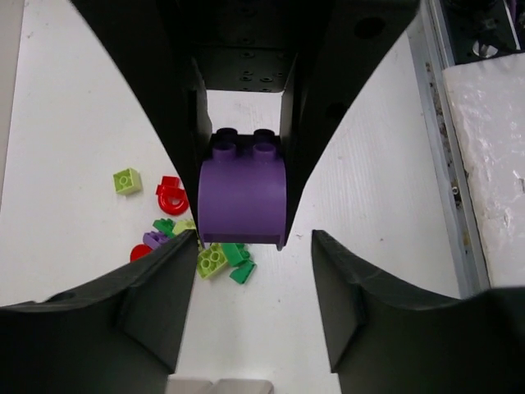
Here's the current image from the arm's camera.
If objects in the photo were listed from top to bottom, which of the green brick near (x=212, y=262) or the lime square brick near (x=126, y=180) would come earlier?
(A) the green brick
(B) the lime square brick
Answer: B
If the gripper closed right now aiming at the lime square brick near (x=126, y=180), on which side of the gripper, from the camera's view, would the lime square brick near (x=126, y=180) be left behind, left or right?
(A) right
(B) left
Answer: B
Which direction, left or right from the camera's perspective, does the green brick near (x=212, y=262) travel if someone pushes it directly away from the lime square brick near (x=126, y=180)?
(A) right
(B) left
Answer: A
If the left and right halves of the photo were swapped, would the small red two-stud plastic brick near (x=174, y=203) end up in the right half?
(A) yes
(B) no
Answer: A
